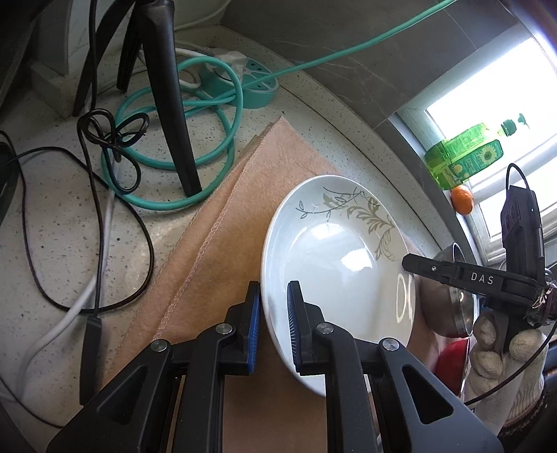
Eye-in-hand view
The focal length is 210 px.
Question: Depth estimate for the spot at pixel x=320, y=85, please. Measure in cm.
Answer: 29.7 centimetres

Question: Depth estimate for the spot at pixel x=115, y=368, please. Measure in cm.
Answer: 7.8 centimetres

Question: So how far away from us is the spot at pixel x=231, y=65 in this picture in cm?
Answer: 19.0 centimetres

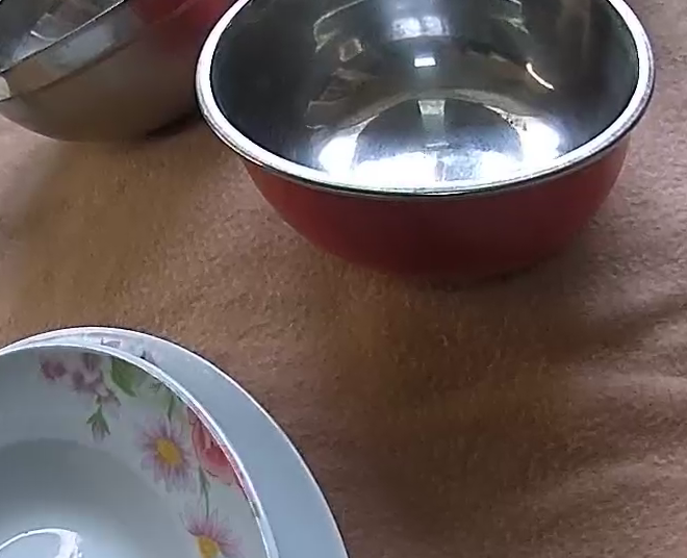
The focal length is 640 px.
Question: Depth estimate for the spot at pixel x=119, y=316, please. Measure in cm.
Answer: 20.8 centimetres

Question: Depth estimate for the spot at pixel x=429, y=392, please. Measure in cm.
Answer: 16.1 centimetres

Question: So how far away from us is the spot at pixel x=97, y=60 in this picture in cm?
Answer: 19.4 centimetres

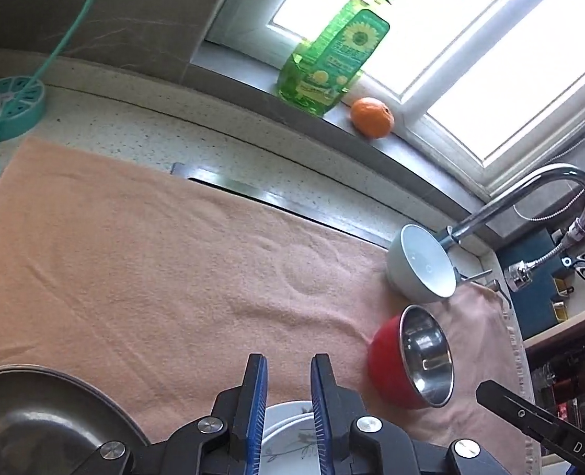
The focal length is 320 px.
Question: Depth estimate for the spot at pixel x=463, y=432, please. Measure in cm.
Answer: 33.7 centimetres

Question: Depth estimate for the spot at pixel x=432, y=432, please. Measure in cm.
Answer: 31.0 centimetres

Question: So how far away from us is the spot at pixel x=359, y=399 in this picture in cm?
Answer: 8.7 centimetres

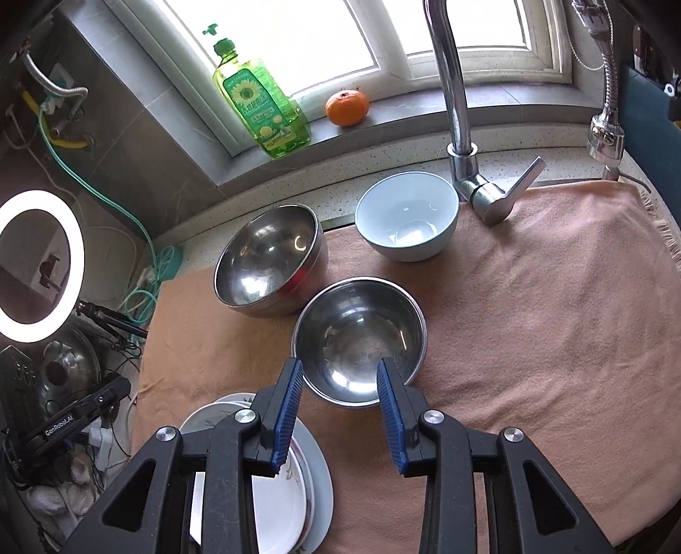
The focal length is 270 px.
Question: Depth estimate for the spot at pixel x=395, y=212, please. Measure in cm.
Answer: 29.7 centimetres

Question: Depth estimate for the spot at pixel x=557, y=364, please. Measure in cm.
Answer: 17.7 centimetres

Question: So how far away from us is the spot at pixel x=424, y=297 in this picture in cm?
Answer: 26.5 centimetres

